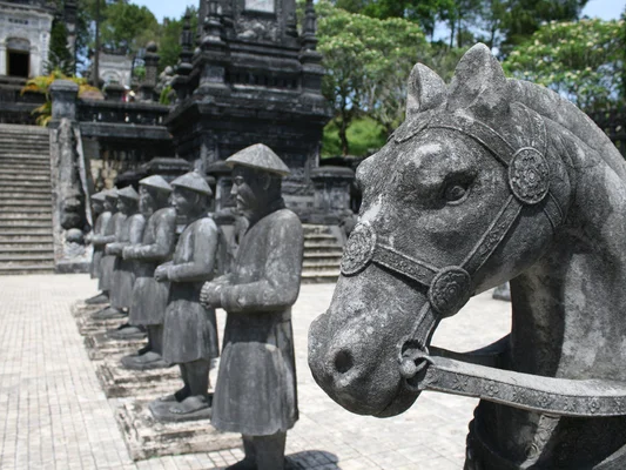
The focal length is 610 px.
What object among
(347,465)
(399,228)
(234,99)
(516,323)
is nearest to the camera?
(399,228)

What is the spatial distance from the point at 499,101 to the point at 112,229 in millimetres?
9064

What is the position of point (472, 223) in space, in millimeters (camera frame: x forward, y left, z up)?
(1404, -368, 26)

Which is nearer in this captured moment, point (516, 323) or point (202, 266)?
point (516, 323)

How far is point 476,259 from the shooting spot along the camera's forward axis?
141 cm

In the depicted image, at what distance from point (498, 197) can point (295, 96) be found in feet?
54.3

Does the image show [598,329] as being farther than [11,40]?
No

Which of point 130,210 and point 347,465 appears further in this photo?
point 130,210

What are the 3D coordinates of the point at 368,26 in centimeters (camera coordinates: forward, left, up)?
(2958, -268, 1013)

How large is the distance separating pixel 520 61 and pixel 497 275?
25383 millimetres

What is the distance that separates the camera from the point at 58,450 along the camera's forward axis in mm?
4553

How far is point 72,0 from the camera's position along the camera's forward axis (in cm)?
4523

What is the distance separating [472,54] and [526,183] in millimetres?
328

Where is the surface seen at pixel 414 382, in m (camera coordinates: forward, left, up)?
(1.35, -0.22, -0.33)

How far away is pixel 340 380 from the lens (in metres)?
1.35

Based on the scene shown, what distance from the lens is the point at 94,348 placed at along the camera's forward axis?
7471mm

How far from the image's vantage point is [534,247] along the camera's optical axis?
1.44 m

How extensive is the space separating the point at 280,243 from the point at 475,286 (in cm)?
219

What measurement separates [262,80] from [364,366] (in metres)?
16.8

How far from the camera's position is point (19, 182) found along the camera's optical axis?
17600mm

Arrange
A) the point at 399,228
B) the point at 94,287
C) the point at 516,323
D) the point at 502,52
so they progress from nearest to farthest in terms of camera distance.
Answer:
the point at 399,228 < the point at 516,323 < the point at 94,287 < the point at 502,52

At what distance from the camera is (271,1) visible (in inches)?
701

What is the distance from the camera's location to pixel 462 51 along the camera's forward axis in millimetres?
28613
